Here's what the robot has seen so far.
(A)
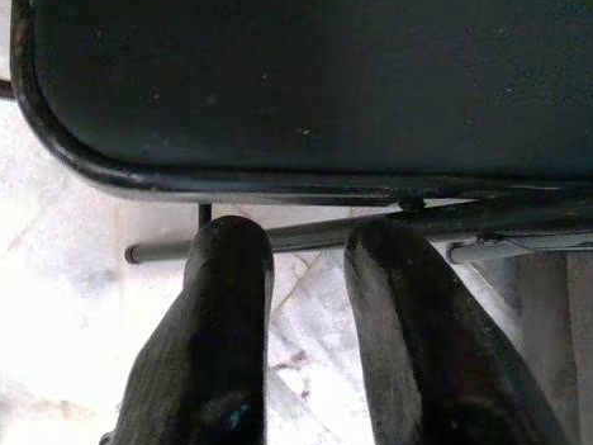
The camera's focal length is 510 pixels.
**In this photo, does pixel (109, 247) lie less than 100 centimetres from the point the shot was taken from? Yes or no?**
yes

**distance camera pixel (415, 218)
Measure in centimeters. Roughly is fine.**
Estimated at 29 centimetres.

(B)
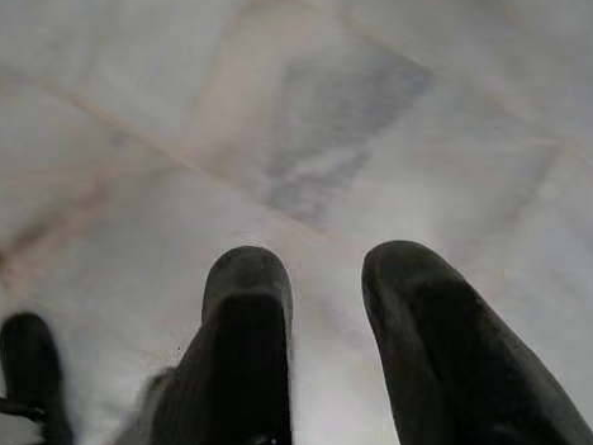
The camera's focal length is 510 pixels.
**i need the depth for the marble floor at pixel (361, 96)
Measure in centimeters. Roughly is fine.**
About 66 centimetres.

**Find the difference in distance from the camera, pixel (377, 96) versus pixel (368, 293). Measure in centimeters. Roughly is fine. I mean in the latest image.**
About 56 centimetres.

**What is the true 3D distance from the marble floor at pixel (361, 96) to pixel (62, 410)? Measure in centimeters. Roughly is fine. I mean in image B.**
I get 51 centimetres.

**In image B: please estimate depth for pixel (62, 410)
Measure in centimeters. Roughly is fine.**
The depth is 52 centimetres.

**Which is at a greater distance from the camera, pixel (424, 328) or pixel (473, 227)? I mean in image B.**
Pixel (473, 227) lies farther out.

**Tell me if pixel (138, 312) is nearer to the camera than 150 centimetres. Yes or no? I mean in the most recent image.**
yes

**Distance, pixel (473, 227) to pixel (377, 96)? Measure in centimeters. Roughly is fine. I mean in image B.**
Looks like 21 centimetres.

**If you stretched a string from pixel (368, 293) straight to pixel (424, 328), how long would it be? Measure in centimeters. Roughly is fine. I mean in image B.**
About 3 centimetres.

